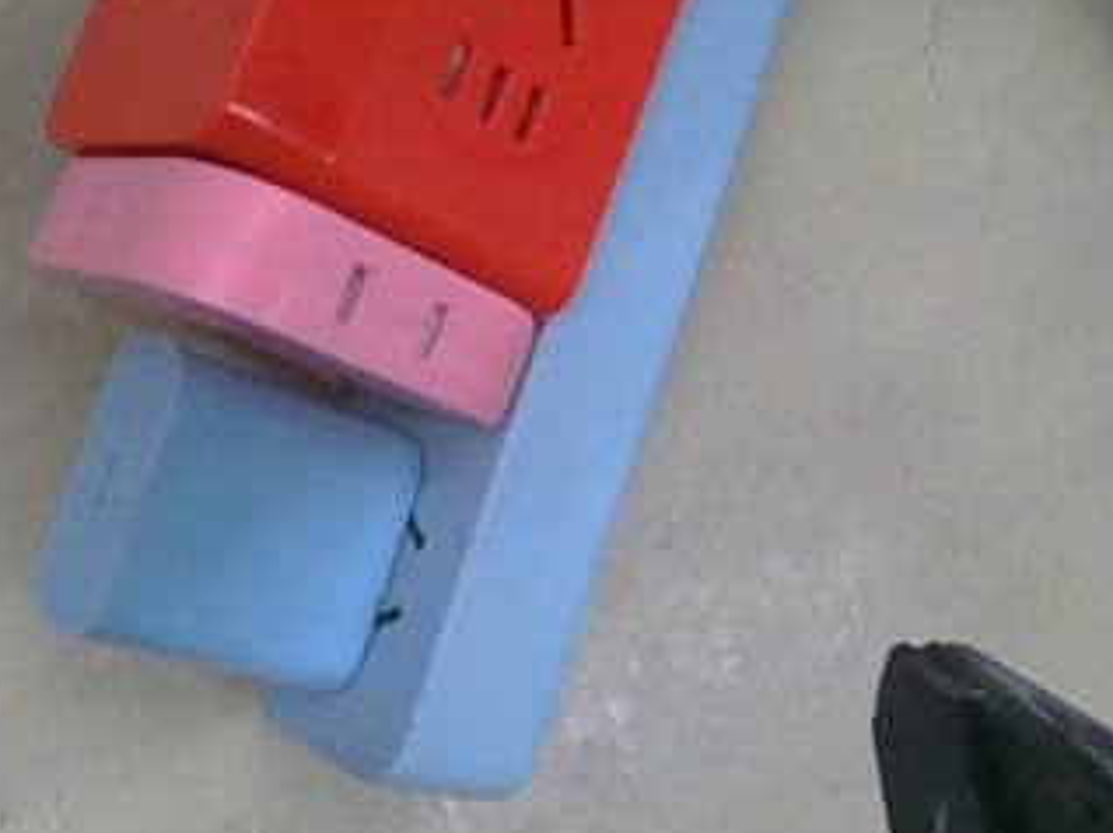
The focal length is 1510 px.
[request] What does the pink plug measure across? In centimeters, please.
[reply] approx. 1.9 cm
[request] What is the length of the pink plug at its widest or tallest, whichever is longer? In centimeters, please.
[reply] approx. 6.7 cm
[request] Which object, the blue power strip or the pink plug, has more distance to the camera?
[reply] the blue power strip
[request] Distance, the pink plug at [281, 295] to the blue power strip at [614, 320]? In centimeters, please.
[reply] approx. 6.0 cm
